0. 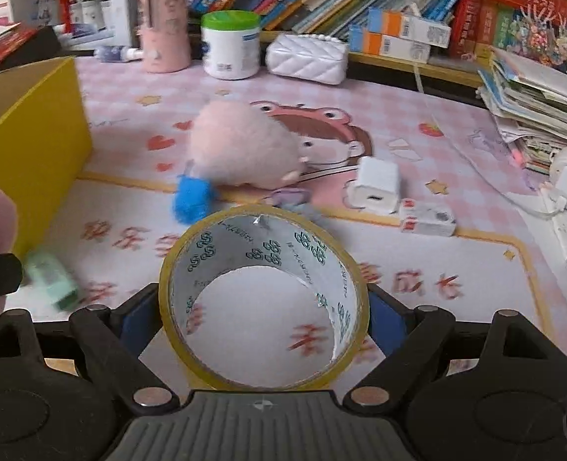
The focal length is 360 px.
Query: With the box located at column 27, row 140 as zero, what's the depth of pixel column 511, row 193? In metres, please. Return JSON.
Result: {"estimate_m": 0.137}
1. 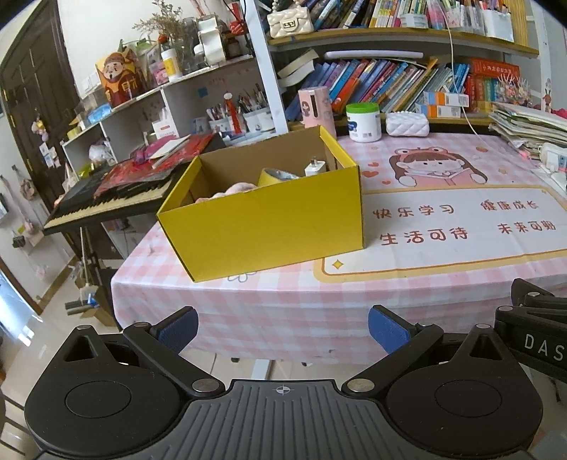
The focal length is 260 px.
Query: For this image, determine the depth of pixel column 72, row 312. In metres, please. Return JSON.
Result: {"estimate_m": 1.123}
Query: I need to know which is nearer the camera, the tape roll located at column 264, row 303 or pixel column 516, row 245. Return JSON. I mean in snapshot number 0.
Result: {"estimate": "tape roll located at column 264, row 303"}
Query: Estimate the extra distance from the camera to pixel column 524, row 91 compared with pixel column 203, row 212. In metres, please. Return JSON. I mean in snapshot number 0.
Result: {"estimate_m": 0.077}
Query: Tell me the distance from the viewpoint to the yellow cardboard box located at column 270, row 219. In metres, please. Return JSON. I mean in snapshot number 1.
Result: {"estimate_m": 0.299}
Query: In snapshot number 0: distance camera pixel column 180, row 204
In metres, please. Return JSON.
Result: {"estimate_m": 0.305}
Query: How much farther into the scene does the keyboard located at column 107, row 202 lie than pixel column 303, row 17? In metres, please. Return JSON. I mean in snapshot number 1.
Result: {"estimate_m": 0.223}
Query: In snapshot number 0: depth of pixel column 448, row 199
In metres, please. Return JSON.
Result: {"estimate_m": 0.371}
